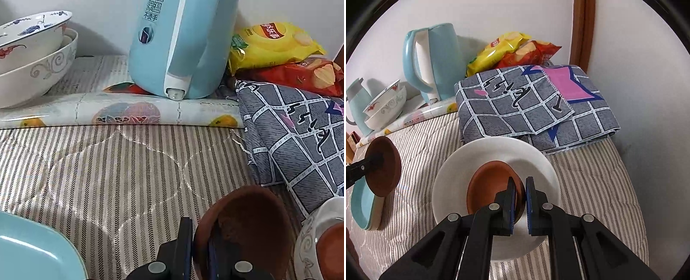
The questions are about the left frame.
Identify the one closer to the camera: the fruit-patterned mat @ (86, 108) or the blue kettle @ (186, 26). the blue kettle
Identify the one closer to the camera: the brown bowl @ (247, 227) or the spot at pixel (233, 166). the brown bowl @ (247, 227)
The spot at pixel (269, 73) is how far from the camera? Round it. roughly 34cm
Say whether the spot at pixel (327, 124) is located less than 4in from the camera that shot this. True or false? false
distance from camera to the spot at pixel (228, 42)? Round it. roughly 29cm
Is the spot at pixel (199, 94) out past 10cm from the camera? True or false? true
